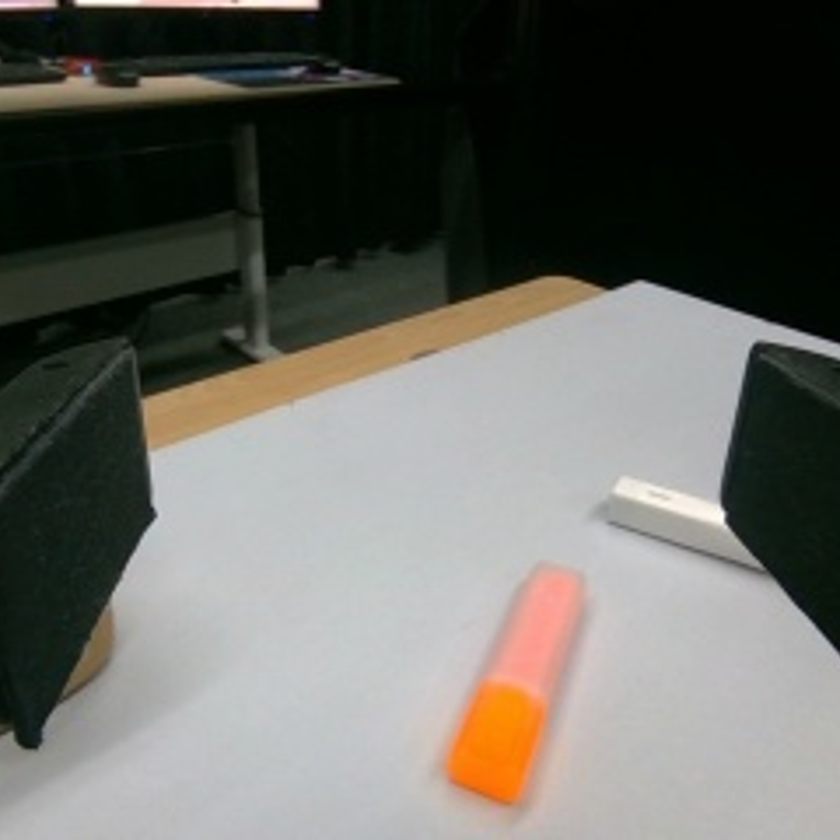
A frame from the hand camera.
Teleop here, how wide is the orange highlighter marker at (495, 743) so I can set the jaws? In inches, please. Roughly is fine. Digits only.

1

